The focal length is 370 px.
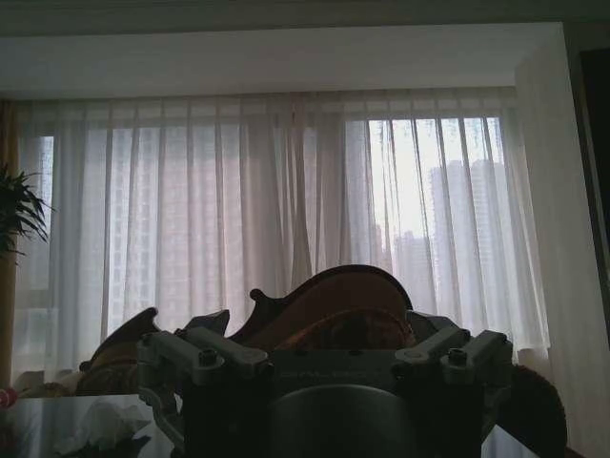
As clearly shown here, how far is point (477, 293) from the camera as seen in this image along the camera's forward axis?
8.257 ft

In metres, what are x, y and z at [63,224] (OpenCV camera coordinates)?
(-1.634, -0.046, 2.550)

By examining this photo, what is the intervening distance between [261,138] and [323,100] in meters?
0.54

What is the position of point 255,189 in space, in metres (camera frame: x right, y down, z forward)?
(-0.311, -0.292, 2.601)

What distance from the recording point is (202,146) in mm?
2637

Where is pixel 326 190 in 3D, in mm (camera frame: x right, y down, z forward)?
(181, -289, 2630)

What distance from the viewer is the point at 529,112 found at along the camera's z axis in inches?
82.61

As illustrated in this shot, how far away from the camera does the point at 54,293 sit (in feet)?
8.16

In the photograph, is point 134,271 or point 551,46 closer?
point 551,46

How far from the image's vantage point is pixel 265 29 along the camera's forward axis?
5.918 ft

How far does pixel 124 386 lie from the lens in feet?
4.97

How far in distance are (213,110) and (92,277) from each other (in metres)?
1.42

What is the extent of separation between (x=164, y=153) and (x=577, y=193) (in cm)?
246.6

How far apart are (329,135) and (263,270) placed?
1073 millimetres

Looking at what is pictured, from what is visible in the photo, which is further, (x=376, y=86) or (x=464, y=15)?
(x=376, y=86)

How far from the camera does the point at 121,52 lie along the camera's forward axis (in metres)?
1.95

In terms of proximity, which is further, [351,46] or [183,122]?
[183,122]

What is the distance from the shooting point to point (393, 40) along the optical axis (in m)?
1.93

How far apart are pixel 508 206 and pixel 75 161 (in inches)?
120.95

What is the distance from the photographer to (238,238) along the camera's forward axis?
255.3 cm

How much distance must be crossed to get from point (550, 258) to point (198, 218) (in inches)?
83.98
